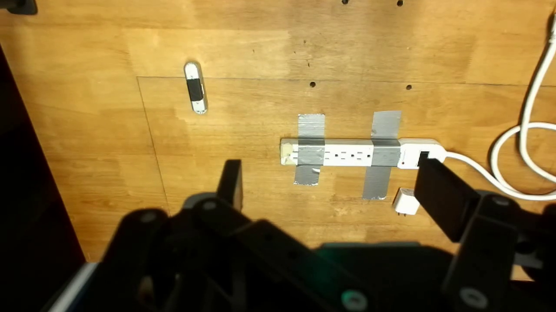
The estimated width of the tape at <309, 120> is 5 centimetres.
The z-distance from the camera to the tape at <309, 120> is 57 centimetres.
